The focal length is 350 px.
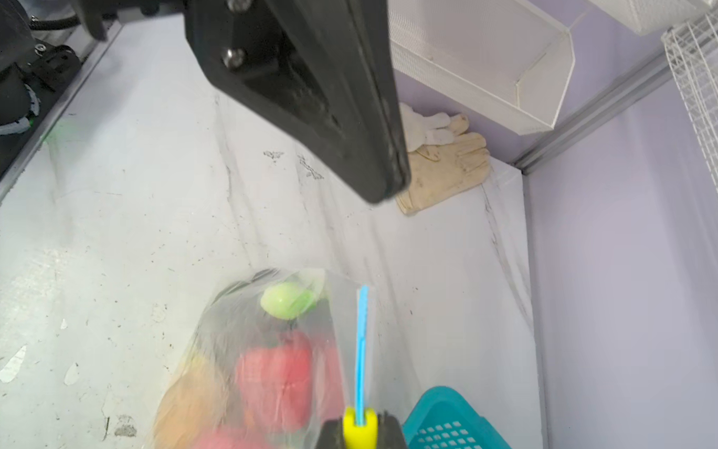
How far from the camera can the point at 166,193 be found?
424mm

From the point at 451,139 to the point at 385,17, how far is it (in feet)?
1.926

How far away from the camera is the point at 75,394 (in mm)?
321

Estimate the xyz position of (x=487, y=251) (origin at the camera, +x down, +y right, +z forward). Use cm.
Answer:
(4.3, 21.6, 59.8)

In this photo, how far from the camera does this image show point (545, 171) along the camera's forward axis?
707 millimetres

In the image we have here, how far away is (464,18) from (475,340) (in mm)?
432

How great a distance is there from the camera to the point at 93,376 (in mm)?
331

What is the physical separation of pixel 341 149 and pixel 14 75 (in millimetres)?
434

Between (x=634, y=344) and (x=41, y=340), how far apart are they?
67.4cm

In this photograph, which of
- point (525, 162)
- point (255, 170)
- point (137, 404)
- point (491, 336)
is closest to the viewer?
point (137, 404)

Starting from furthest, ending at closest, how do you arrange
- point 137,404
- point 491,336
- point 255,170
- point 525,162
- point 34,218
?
point 525,162, point 491,336, point 255,170, point 34,218, point 137,404

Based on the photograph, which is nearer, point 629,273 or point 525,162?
point 629,273

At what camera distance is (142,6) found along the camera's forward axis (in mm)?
106

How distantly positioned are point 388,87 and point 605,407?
55.7 cm

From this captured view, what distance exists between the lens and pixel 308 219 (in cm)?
48.6

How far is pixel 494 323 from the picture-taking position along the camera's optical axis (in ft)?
1.787

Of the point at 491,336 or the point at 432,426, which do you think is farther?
the point at 491,336

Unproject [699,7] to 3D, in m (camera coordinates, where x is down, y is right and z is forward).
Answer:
(-0.183, 0.307, 0.325)

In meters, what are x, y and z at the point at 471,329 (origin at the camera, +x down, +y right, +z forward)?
(0.146, 0.167, 0.524)

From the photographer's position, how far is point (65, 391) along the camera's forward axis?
0.319 m

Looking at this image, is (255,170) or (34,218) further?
(255,170)

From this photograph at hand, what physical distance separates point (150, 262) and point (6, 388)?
5.92 inches

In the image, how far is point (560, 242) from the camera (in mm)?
617
